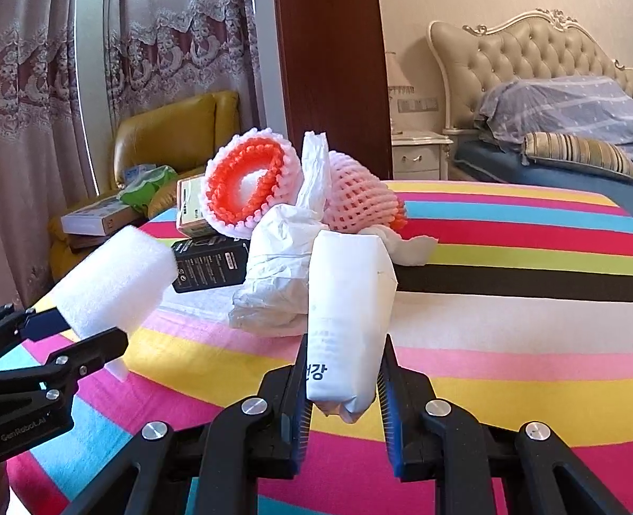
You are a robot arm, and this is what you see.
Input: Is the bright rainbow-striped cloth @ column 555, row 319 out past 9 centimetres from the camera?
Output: yes
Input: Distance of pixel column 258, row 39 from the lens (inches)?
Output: I'd estimate 55.5 inches.
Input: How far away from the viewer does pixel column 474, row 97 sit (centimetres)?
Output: I'd estimate 162.6 centimetres.
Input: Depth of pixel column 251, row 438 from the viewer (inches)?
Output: Roughly 2.8 inches from the viewpoint.
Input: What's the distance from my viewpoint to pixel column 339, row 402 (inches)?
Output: Somewhere near 3.6 inches.
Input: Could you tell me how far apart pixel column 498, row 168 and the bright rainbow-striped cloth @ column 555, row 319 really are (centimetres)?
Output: 136.6 centimetres or so.
